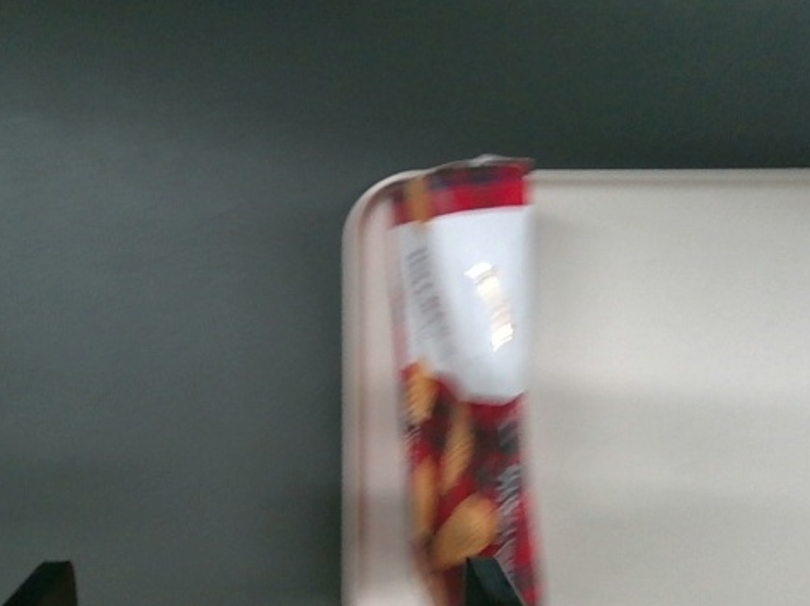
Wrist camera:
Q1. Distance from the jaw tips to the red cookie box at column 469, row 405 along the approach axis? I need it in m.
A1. 0.11

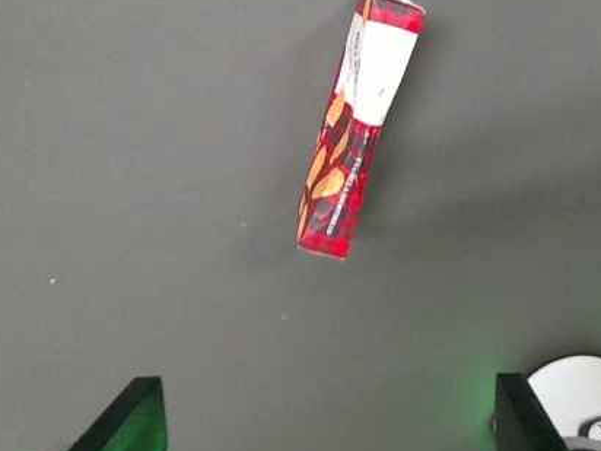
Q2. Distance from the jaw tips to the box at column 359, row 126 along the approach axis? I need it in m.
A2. 0.28

